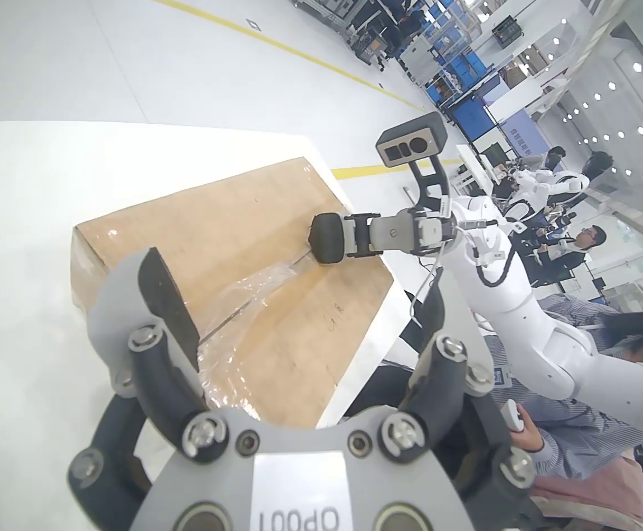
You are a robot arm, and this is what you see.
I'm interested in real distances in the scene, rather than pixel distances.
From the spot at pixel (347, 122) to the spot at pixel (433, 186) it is 285.2 centimetres.
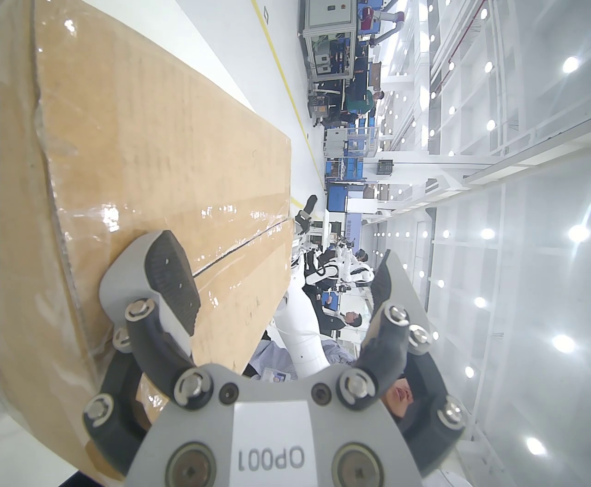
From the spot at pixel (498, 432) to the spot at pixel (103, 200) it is 631.0 centimetres.
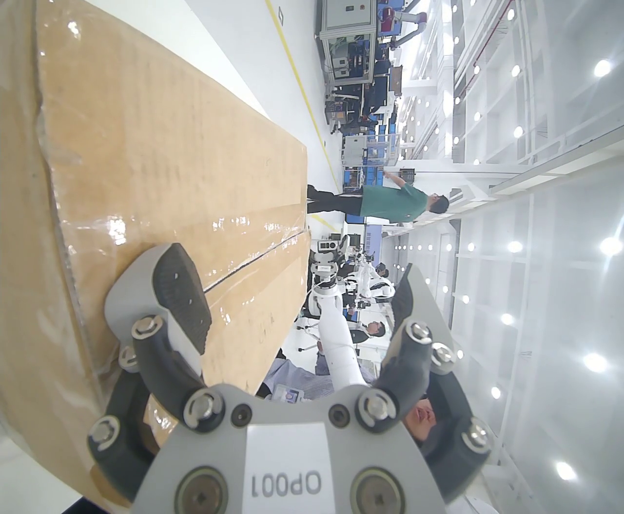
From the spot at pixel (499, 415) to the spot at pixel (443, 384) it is 660.3 centimetres.
